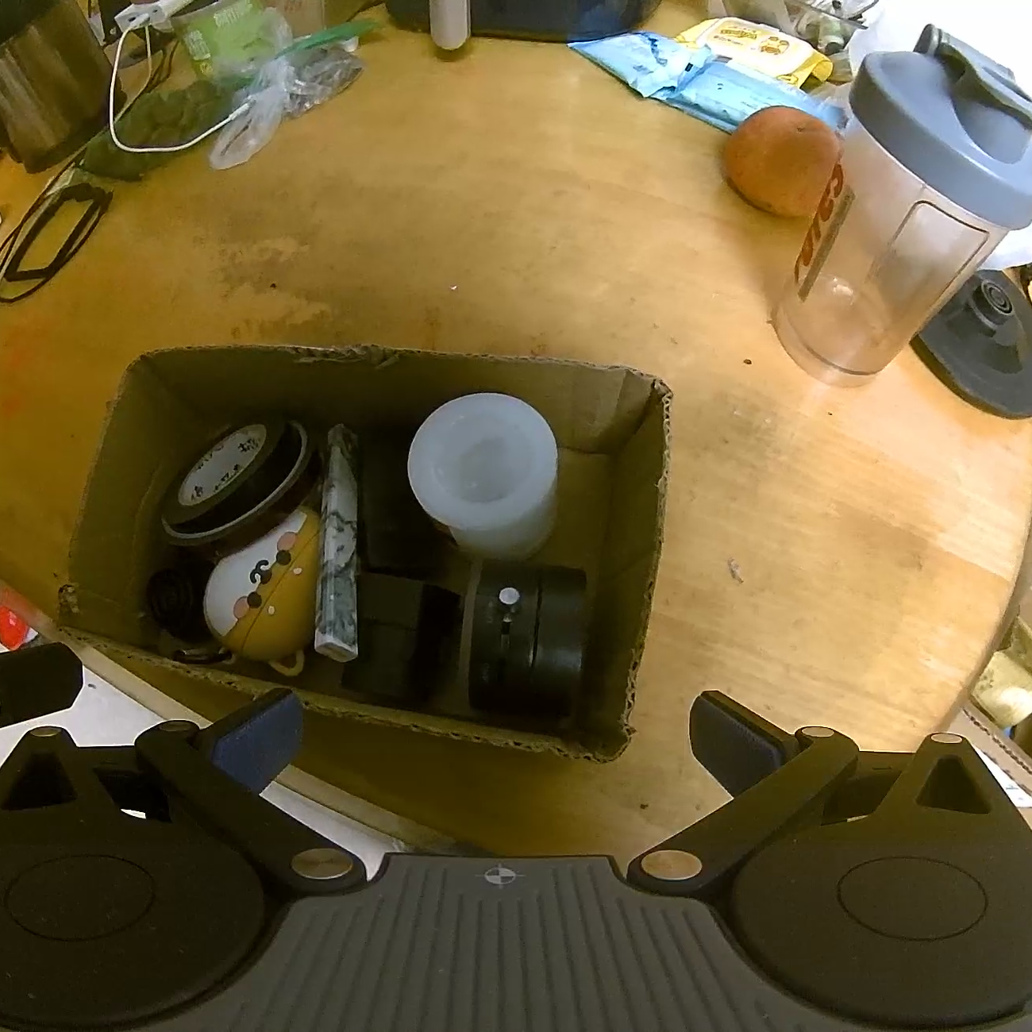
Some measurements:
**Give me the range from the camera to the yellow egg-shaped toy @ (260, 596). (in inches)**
8.8

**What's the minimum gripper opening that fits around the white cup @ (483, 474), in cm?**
5.4

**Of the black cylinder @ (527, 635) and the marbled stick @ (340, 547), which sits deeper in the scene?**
marbled stick

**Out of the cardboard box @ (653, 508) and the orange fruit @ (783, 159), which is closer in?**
cardboard box

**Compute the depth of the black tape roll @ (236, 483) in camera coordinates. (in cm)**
22.4

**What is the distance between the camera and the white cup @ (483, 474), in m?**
0.211

